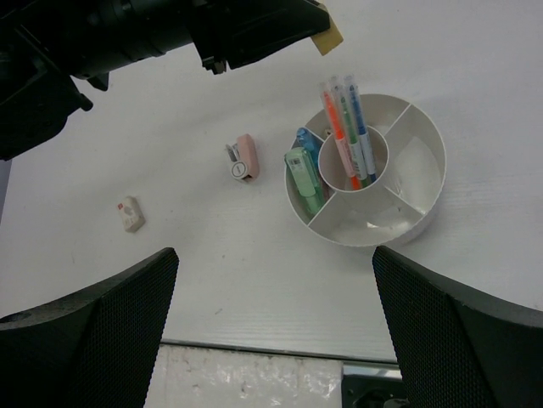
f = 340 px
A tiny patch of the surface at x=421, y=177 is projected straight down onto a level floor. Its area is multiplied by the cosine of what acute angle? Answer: 9°.
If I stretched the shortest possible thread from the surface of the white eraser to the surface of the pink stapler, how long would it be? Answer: 18.5 cm.
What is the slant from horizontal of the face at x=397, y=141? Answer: 79°.
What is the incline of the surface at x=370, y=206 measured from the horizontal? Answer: 85°.
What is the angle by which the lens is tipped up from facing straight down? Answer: 29°.
